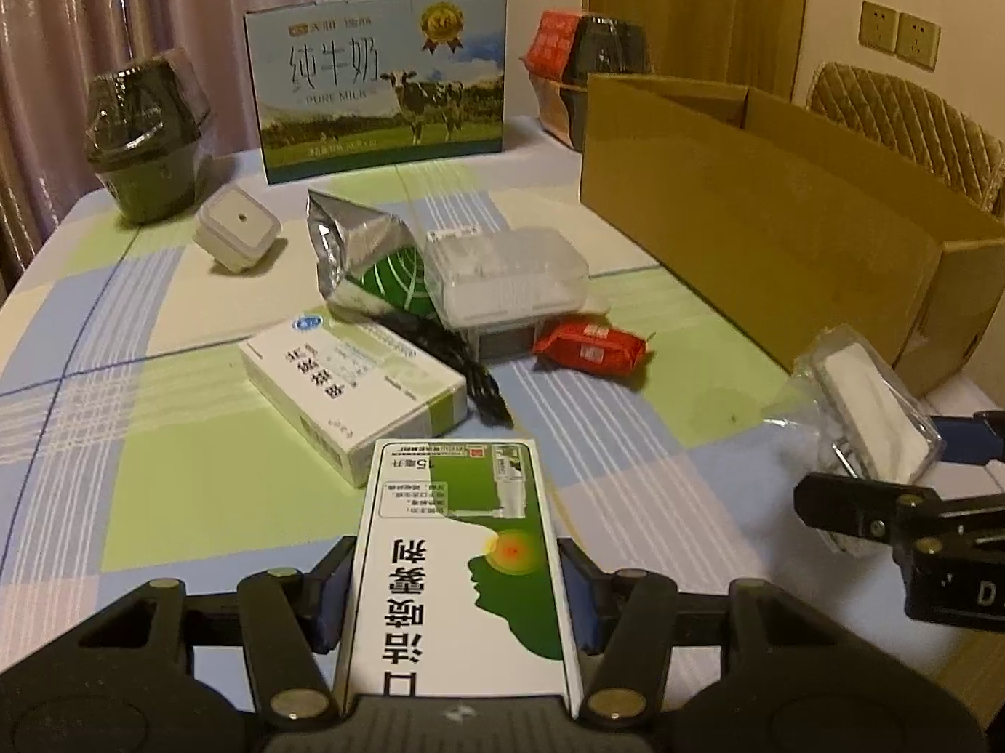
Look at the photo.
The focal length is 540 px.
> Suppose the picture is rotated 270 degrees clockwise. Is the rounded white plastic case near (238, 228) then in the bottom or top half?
bottom
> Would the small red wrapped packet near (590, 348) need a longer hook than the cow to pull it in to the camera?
no
